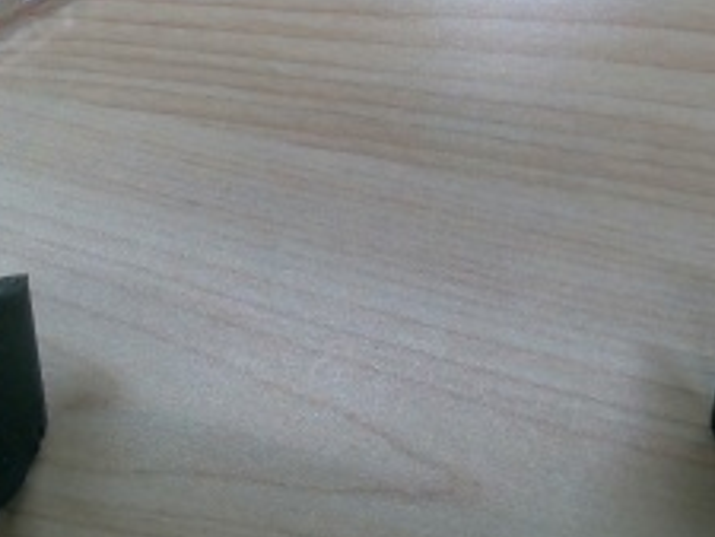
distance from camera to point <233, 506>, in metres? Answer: roughly 0.093 m
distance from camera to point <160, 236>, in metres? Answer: roughly 0.109 m
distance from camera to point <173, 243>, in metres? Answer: roughly 0.109 m
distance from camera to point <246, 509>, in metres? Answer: roughly 0.093 m
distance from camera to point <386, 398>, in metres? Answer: roughly 0.100 m
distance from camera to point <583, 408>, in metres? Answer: roughly 0.101 m
